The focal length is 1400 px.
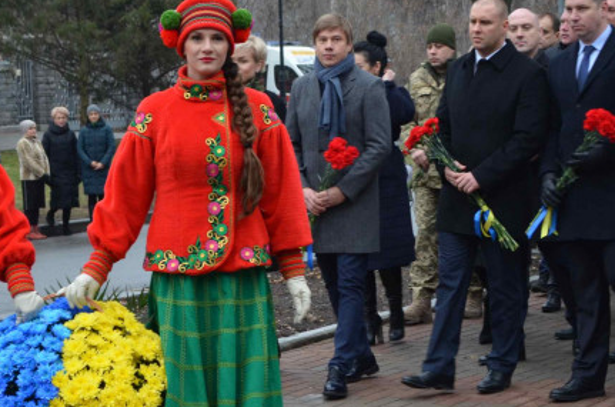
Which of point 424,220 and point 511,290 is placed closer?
point 511,290

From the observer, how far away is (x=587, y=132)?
8.01 meters

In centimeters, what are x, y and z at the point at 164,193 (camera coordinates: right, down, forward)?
(-58, -4, 565)

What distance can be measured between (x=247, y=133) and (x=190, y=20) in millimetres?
516

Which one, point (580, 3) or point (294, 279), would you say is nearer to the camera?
point (294, 279)

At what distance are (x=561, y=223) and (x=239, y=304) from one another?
307 cm

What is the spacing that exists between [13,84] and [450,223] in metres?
32.2

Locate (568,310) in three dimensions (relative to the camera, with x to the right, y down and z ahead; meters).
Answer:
(1.80, 0.74, 9.69)

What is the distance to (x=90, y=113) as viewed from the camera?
19.8 meters

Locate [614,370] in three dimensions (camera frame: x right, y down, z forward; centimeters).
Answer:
(195, 106, 896)

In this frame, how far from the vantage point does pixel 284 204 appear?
19.1 feet

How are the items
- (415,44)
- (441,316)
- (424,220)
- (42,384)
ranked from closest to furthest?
(42,384) → (441,316) → (424,220) → (415,44)

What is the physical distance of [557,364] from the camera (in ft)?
30.1

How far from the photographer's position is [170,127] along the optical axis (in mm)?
5627

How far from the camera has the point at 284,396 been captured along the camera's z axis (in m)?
8.44

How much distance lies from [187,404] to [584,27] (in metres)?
3.86

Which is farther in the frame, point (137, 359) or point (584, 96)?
point (584, 96)

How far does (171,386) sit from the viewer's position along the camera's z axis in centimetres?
542

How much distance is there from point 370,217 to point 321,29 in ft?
3.95

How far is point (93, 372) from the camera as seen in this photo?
5.25 metres

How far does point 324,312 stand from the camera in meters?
11.6

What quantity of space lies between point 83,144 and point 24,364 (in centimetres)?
1478

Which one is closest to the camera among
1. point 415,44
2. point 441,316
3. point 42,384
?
point 42,384
